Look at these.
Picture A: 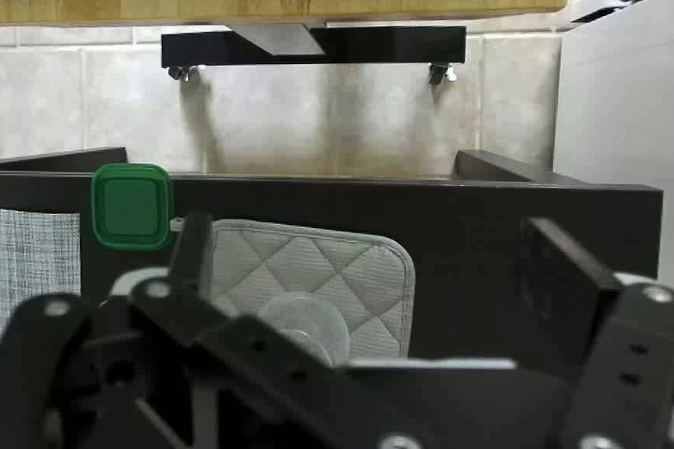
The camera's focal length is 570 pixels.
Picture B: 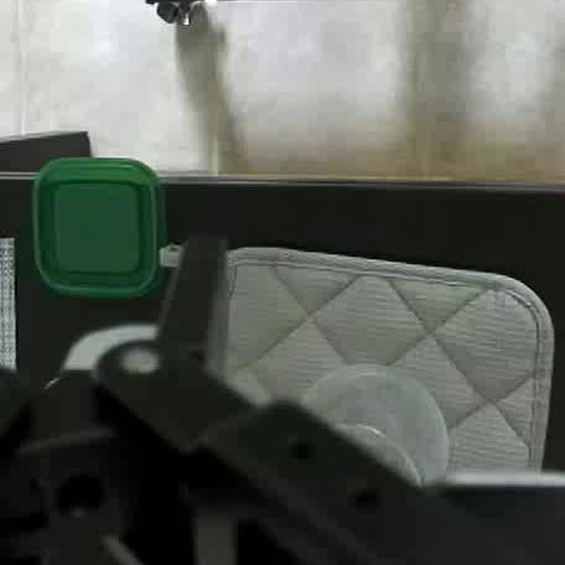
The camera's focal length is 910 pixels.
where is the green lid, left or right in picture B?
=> Left.
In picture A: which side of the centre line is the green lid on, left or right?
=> Left.
